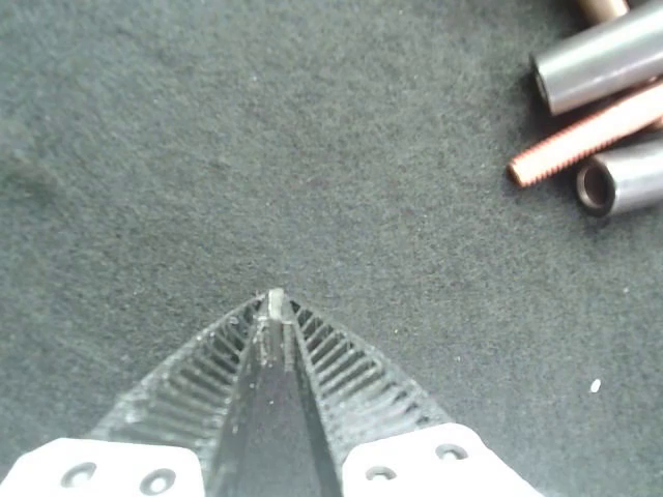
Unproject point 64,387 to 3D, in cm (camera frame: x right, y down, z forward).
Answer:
(-8.3, 4.7, 15.2)

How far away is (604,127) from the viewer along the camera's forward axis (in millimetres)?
156

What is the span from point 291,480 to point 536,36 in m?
0.172

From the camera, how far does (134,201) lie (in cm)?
15.2

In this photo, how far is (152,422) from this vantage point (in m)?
0.084

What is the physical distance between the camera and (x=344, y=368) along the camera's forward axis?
0.100 m

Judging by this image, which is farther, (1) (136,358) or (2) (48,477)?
(1) (136,358)

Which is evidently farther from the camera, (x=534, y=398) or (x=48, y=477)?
(x=534, y=398)

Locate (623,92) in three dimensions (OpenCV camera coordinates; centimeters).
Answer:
(10.2, -5.1, 16.1)

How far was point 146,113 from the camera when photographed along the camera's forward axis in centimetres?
15.2

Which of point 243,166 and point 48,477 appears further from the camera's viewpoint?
point 243,166

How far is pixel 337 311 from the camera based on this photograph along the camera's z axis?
0.523 feet

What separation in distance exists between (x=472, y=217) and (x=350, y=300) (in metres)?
0.051

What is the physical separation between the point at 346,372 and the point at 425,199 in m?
0.081

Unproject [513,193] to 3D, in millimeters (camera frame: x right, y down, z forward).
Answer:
(66, -17, 164)

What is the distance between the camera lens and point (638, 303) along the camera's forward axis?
16.9 centimetres

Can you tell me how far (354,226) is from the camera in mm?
159

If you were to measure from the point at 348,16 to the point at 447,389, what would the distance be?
0.428 feet

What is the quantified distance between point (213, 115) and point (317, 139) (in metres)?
0.034

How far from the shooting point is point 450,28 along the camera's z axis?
6.29 inches

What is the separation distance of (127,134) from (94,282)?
0.049 metres
